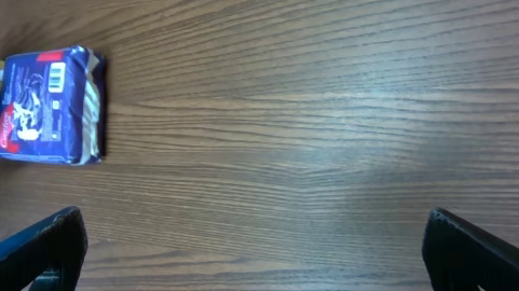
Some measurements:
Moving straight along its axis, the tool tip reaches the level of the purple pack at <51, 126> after 26.4 centimetres.
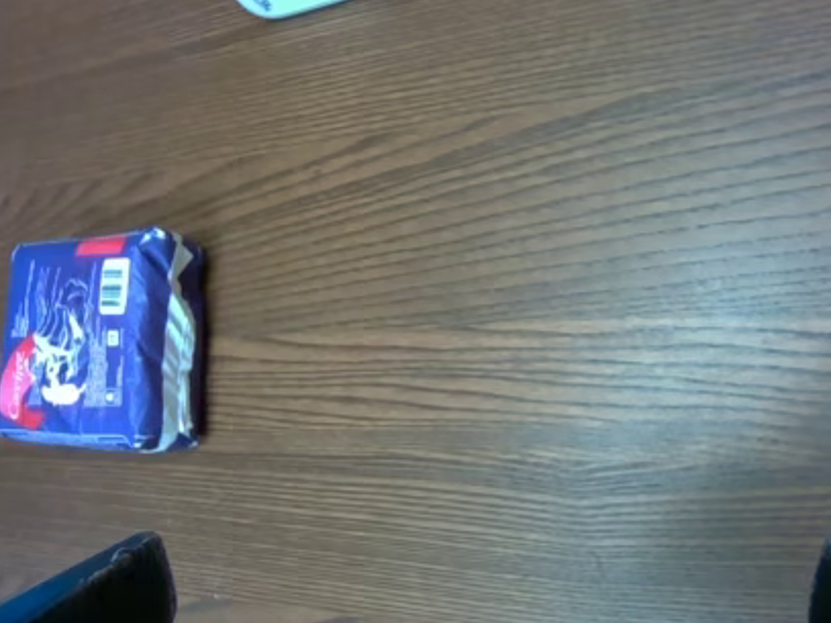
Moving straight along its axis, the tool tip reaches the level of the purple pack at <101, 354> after 27.3 centimetres.
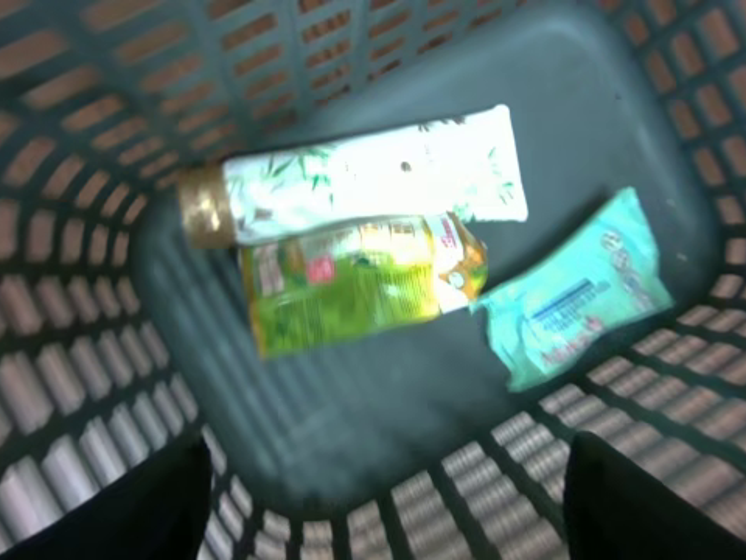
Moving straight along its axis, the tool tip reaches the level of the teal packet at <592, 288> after 21.9 centimetres.
